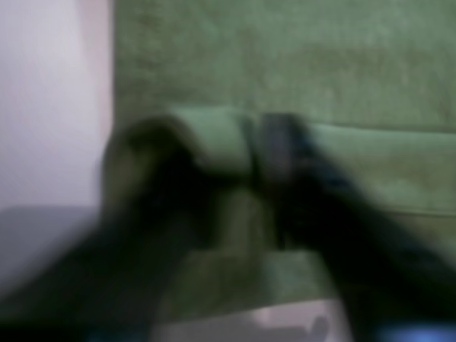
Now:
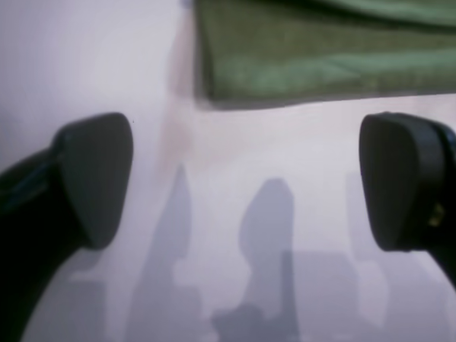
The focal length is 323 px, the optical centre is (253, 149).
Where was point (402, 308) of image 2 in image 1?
out of view
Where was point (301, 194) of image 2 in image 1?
out of view
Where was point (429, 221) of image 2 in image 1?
on the gripper
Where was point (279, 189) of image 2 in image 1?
out of view
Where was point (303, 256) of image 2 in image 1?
out of view
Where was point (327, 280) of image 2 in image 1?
out of view
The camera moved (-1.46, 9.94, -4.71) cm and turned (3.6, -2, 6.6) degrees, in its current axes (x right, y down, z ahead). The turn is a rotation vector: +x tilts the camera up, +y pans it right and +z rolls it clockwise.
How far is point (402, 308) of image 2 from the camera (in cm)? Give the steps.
Same point in image 1: out of view, so can't triangulate
Depth ~ 16.5 cm
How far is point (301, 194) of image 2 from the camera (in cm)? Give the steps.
Same point in image 1: out of view, so can't triangulate
Depth ~ 16.6 cm
